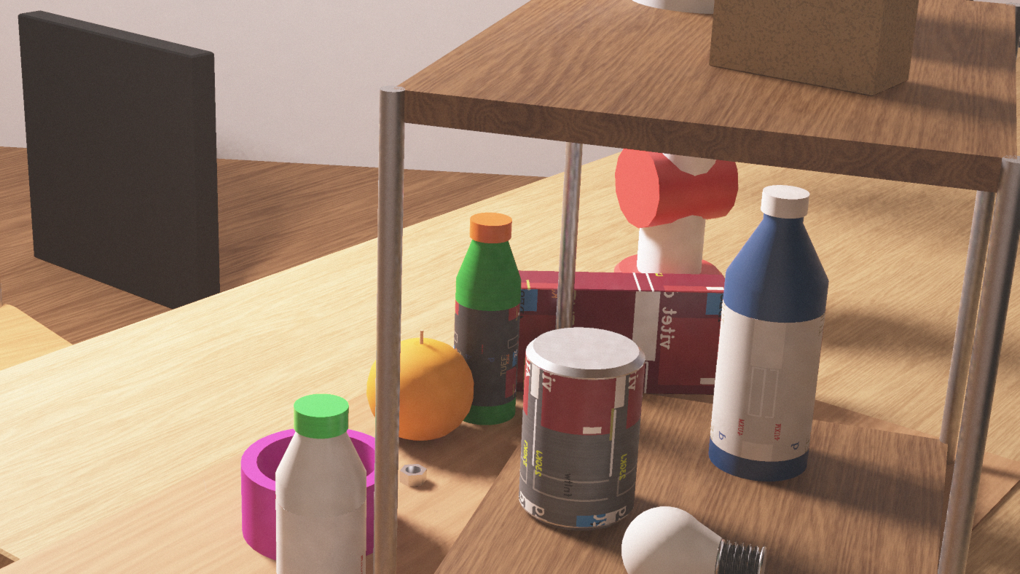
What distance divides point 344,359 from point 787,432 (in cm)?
38.4

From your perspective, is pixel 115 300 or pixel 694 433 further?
pixel 115 300

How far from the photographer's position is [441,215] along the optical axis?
163.3 cm

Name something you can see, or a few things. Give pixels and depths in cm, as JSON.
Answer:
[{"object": "bottle", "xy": [769, 346], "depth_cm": 104.7}]

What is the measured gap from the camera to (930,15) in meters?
0.993

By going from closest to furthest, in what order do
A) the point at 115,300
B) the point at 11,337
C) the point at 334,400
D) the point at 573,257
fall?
1. the point at 334,400
2. the point at 573,257
3. the point at 11,337
4. the point at 115,300

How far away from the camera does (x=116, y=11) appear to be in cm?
439.0

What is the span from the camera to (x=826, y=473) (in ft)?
3.593

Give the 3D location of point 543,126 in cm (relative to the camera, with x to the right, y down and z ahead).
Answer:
(1.6, -7.5, 75.1)

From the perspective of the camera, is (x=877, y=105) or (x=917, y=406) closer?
(x=877, y=105)

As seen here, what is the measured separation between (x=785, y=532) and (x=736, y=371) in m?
0.112

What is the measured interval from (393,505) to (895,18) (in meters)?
0.353

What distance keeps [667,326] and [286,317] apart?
1.109ft

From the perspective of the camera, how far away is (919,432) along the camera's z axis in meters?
1.199

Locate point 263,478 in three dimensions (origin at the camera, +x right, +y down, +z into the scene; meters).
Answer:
(-0.151, 0.117, 0.987)

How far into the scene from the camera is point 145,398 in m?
1.205

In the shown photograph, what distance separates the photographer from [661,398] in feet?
3.931

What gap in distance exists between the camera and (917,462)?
1.116 metres
